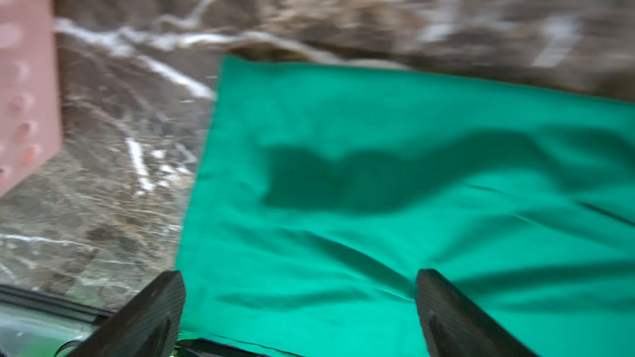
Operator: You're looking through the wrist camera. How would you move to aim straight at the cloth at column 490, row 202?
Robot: Right by 10 centimeters and up by 0 centimeters
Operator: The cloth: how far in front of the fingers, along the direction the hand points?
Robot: ~4 centimeters
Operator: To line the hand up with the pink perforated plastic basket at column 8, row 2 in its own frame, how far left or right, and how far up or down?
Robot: Left by 10 centimeters and up by 9 centimeters
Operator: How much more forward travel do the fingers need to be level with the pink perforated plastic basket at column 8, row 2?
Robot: ~3 centimeters
